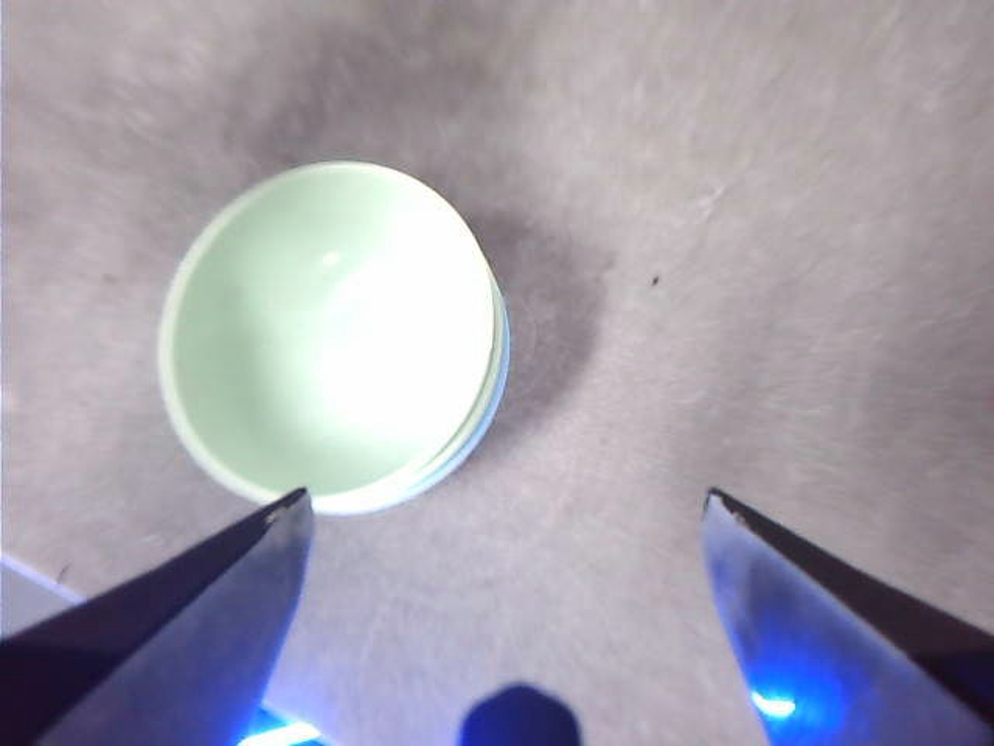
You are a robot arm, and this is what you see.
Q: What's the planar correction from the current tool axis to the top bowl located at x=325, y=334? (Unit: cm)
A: 9.1 cm left and 3.7 cm down.
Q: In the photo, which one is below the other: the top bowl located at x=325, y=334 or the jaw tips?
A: The jaw tips.
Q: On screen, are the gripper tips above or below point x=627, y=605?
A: Above.
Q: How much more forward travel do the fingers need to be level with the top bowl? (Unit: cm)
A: Roughly 21.7 cm.
